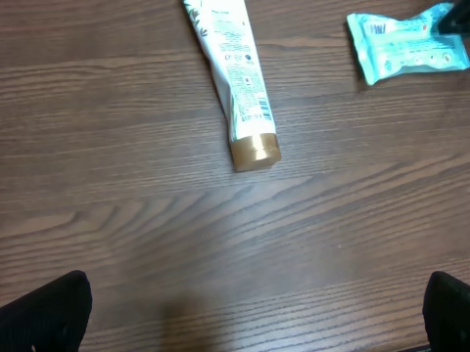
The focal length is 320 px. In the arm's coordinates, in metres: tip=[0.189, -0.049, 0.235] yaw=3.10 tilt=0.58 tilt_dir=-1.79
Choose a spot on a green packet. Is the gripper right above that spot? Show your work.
Green packet: at (401, 47)
Spot straight below the gripper: (223, 235)
Offset right in the image ≈ 0.195 m
Offset up in the image ≈ 0.211 m
Image right, in the arm's axes = (cos(yaw), sin(yaw)) = (cos(3.10), sin(3.10)) = (-0.999, 0.042)
Image up, in the arm's axes = (-sin(yaw), cos(yaw)) = (-0.042, -0.999)
Move = offset right × image right + offset up × image up = 0.195 × (-0.999, 0.042) + 0.211 × (-0.042, -0.999) = (-0.204, -0.203) m
Goal = tip + move = (0.189, -0.049) + (-0.204, -0.203) = (-0.015, -0.252) m
Distance to move = √((-0.204)² + (-0.203)²) = 0.288 m
Lined up (within 0.02 m)? 0.288 ≥ 0.02, so no
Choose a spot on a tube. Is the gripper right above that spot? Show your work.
Tube: at (218, 16)
Spot straight below the gripper: (223, 235)
Offset right in the image ≈ -0.010 m
Offset up in the image ≈ 0.228 m
Image right, in the arm's axes = (cos(yaw), sin(yaw)) = (cos(3.10), sin(3.10)) = (-0.999, 0.042)
Image up, in the arm's axes = (-sin(yaw), cos(yaw)) = (-0.042, -0.999)
Move = offset right × image right + offset up × image up = -0.010 × (-0.999, 0.042) + 0.228 × (-0.042, -0.999) = (0.000, -0.228) m
Goal = tip + move = (0.189, -0.049) + (0.000, -0.228) = (0.189, -0.277) m
Distance to move = √(0.000² + (-0.228)²) = 0.228 m
Lined up (within 0.02 m)? 0.228 ≥ 0.02, so no
